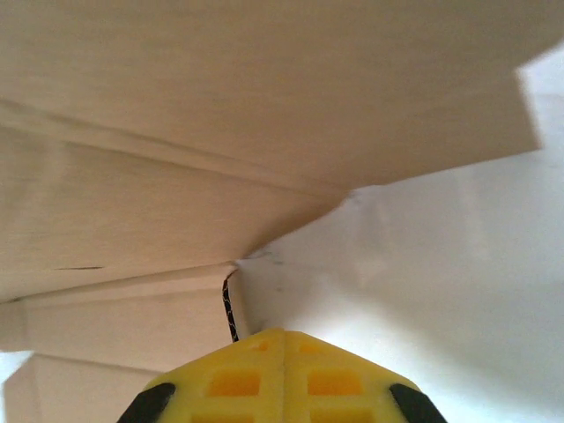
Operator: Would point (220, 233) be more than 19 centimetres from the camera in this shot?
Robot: no
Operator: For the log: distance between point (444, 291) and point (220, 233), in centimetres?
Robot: Best guess: 6.5 centimetres.
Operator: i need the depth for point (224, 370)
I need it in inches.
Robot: Estimated at 2.8 inches.
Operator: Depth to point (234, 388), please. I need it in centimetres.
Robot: Somewhere near 7.1 centimetres.
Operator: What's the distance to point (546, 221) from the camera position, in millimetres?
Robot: I'd estimate 77 millimetres.
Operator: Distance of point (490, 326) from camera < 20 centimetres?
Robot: yes
